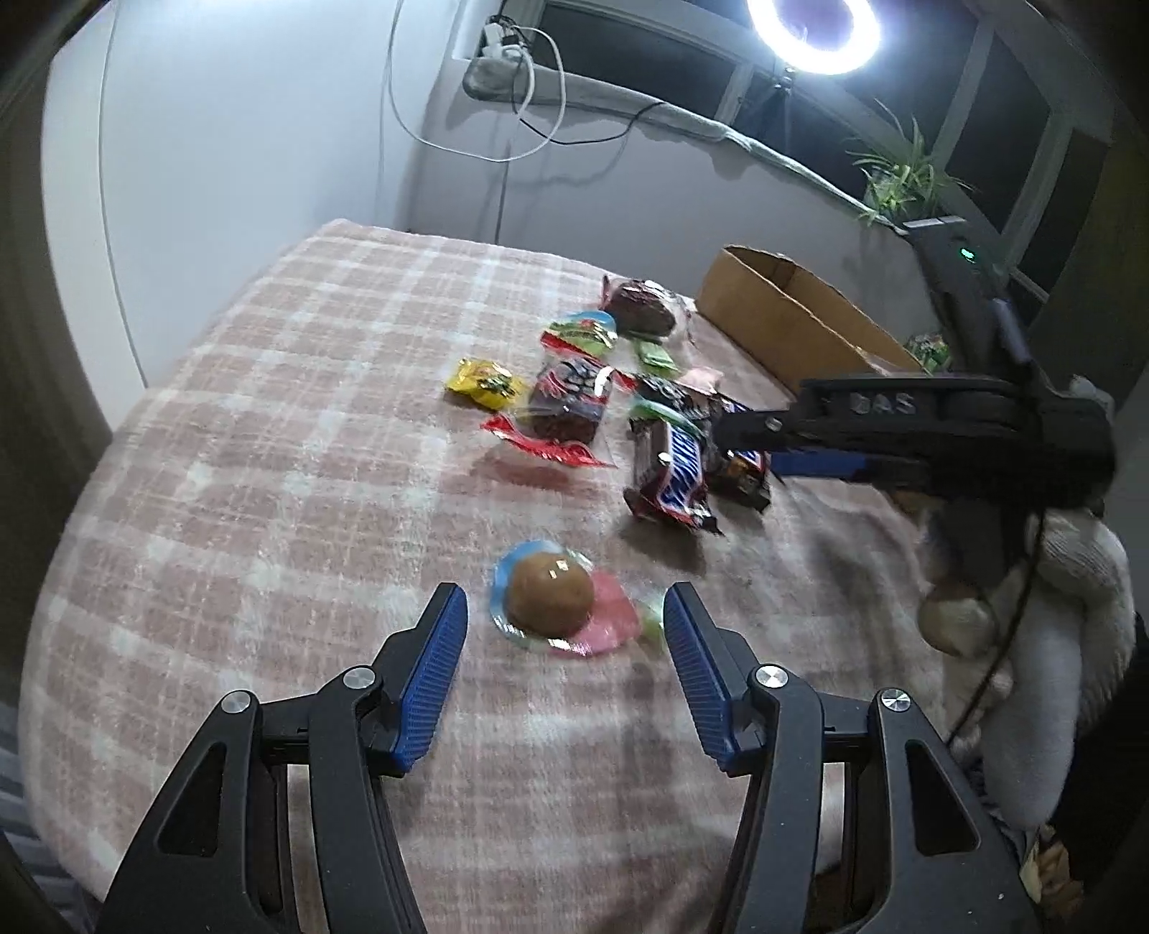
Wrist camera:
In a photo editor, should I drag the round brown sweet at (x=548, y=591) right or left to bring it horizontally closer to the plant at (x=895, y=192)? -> right
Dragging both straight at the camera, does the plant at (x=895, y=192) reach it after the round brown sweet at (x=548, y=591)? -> yes
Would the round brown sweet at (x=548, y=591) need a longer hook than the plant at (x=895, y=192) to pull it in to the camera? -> no
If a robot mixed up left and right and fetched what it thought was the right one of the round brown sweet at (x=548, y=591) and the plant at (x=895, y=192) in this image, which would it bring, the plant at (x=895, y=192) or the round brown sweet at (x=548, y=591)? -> the round brown sweet
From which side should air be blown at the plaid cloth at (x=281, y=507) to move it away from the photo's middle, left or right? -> right
